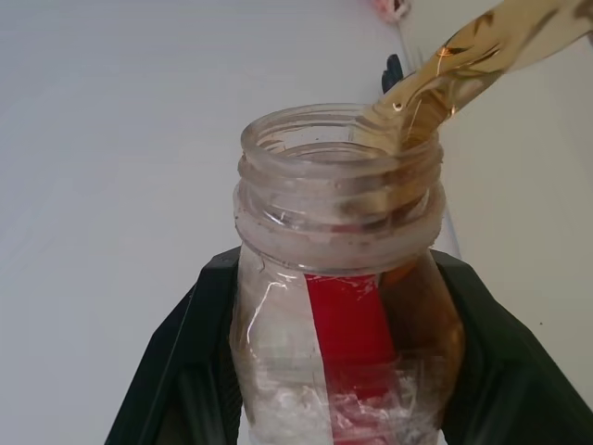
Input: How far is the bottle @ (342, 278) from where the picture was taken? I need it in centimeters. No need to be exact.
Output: 6 cm
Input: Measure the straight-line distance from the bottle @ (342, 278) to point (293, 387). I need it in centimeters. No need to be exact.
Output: 2 cm
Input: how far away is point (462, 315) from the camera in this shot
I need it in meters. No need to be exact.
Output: 0.07 m
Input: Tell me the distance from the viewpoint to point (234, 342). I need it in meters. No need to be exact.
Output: 0.07 m
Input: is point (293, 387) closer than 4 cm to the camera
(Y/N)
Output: N
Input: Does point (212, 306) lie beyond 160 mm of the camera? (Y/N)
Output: N
